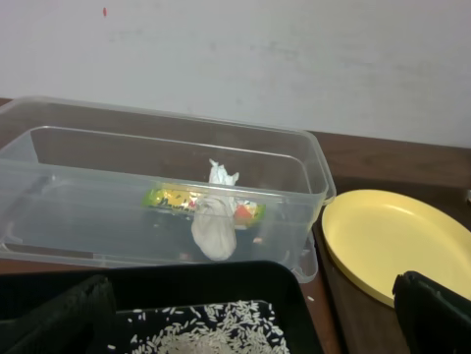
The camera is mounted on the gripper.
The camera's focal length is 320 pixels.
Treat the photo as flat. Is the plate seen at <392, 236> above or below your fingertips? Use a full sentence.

The plate seen at <392, 236> appears above the fingertips in the photo.

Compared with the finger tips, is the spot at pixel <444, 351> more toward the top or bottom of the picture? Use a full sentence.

The spot at pixel <444, 351> is nearer the bottom of the picture than the finger tips.

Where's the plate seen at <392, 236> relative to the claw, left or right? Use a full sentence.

In this image, the plate seen at <392, 236> sits on the gripper's right.

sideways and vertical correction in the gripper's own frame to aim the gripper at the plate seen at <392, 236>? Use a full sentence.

The in-plane displacement from the gripper axis to the plate seen at <392, 236> amounts to 16.7 centimetres to the right and 15.6 centimetres down.

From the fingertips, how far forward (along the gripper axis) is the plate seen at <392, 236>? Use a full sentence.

Measured along the approach axis, the fingertips are short of the plate seen at <392, 236> by 23.7 centimetres.

